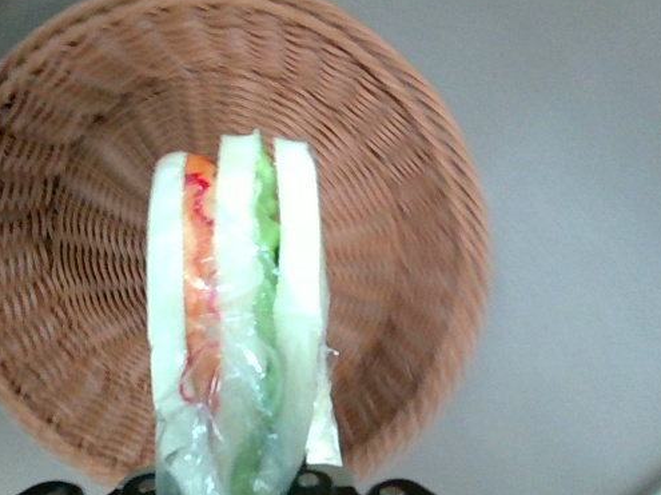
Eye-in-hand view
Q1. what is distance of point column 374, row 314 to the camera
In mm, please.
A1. Point column 374, row 314 sits about 322 millimeters away.

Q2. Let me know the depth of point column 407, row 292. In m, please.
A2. Point column 407, row 292 sits about 0.312 meters away.

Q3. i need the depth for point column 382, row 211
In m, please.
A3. 0.311 meters from the camera.

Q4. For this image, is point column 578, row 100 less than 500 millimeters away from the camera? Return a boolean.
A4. true

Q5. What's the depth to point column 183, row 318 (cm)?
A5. Estimated at 11.0 centimeters.

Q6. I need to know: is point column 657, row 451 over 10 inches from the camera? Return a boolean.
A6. true

